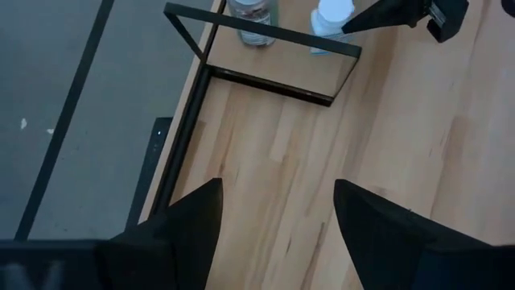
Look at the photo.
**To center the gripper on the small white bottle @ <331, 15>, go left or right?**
Right, no doubt.

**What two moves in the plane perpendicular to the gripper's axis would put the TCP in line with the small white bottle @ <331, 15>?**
Move the gripper 7.1 centimeters right and 9.6 centimeters up.

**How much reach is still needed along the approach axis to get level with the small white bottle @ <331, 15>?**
23.0 centimeters.

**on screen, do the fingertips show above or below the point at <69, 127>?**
In the picture, the fingertips are below the point at <69, 127>.

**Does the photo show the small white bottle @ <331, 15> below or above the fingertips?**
In the photo, the small white bottle @ <331, 15> is above the fingertips.

